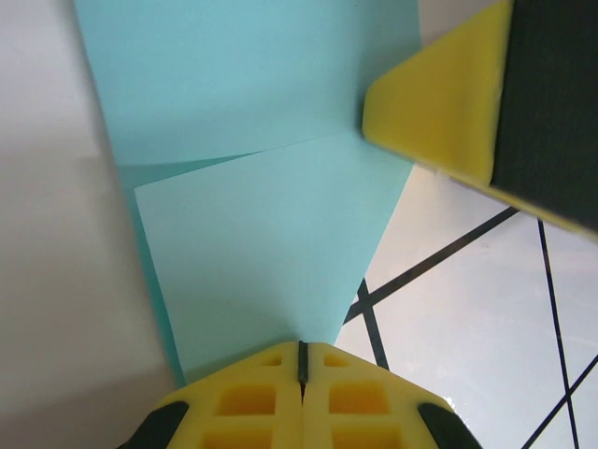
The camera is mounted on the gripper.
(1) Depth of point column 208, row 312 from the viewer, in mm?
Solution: 83 millimeters
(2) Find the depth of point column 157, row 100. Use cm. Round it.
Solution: 8 centimeters
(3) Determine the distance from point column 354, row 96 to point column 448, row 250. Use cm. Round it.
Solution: 6 centimeters
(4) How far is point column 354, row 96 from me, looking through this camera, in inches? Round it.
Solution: 4 inches
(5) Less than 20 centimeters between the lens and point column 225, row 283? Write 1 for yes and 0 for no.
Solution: 1
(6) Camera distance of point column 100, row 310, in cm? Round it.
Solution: 7 centimeters
